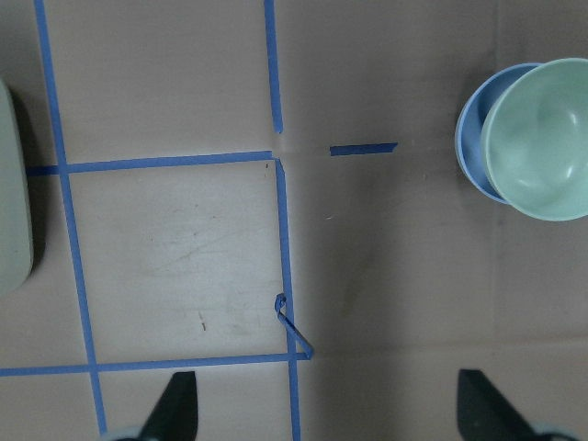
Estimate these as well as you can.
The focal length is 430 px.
The left/right displacement of the blue bowl near <474, 112> relative to the tool tip is 16 centimeters right.
The distance from the camera to the blue bowl near <474, 112> is 41 centimeters.
In the photo, the green bowl near <536, 126> is found to the right of the gripper.
From the hand camera's perspective, the green bowl near <536, 126> is offset from the gripper centerline by 12 centimeters up.
The fingertips would come level with the green bowl near <536, 126> after a forward move of 30 centimeters.
